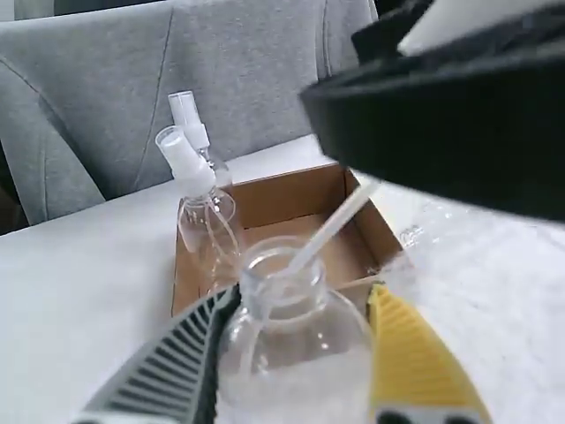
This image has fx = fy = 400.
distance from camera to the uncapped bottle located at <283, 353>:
10.8 cm.
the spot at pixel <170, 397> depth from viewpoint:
8.2 cm.
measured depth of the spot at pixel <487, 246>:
31.7 cm.
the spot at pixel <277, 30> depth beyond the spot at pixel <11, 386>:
18.0 cm.
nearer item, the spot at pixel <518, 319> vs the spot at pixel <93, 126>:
The spot at pixel <518, 319>.
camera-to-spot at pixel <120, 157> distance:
51.4 cm.
